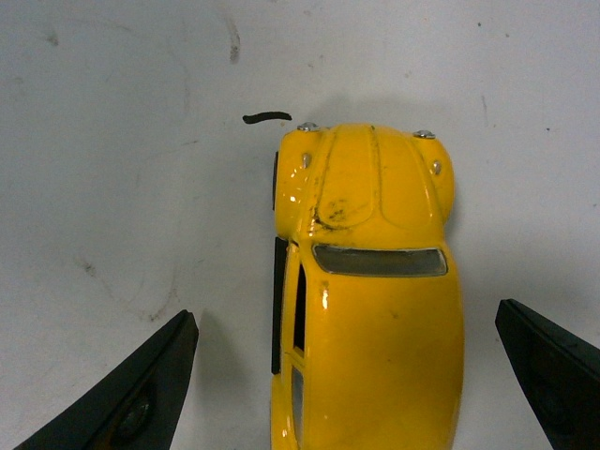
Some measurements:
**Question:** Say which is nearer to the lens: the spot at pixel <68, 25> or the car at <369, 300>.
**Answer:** car at <369, 300>

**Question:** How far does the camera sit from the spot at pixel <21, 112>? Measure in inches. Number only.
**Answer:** 4.2

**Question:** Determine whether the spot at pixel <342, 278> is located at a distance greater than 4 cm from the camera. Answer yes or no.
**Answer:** Yes.

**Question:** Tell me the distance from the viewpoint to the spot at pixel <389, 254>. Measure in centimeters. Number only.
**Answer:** 8.6

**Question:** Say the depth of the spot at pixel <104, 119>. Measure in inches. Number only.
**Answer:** 4.3

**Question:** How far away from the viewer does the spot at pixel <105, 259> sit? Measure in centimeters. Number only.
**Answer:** 10.6

